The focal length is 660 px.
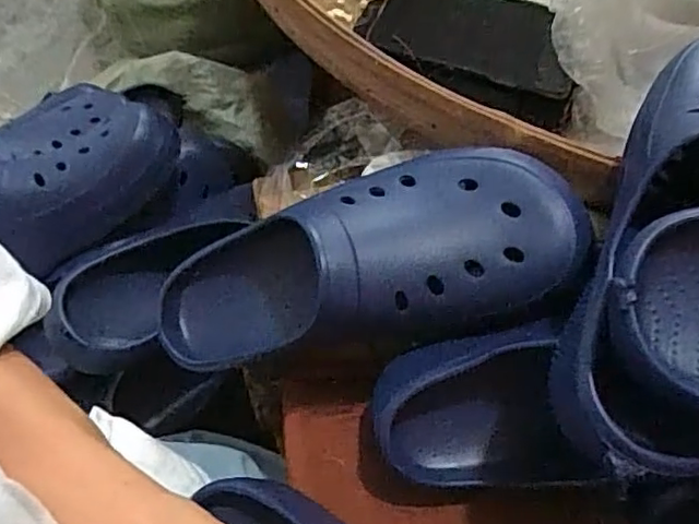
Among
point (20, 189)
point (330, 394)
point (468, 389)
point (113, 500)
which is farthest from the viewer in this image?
point (20, 189)

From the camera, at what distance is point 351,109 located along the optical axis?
1.893ft

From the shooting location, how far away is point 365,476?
43.4 centimetres

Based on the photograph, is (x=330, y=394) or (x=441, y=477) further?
(x=330, y=394)

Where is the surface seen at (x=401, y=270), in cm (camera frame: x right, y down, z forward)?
(3.0, 0.5, 38.6)

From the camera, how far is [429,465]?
0.407 metres

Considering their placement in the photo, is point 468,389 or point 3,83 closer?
point 468,389

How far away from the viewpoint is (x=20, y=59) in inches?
66.29

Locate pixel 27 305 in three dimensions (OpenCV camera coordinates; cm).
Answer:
(-18.1, 2.4, 38.1)

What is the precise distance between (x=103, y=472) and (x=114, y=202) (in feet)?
1.039

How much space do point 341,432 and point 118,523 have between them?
0.529 feet

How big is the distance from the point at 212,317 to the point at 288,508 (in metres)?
0.144

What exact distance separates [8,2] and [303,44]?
5.321 ft

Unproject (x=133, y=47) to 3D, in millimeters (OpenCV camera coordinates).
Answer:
(-440, -439, 1370)

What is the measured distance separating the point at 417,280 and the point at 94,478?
0.199 meters

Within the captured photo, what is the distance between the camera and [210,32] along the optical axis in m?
1.314

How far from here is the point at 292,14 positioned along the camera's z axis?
51.0 cm

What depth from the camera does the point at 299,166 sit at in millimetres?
566

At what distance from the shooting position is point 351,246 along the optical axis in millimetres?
388

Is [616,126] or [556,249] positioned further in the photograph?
[616,126]

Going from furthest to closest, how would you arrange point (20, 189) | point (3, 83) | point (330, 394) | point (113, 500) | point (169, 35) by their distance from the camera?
point (3, 83)
point (169, 35)
point (20, 189)
point (330, 394)
point (113, 500)

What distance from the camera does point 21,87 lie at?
5.309 ft

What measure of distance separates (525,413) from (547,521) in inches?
2.90
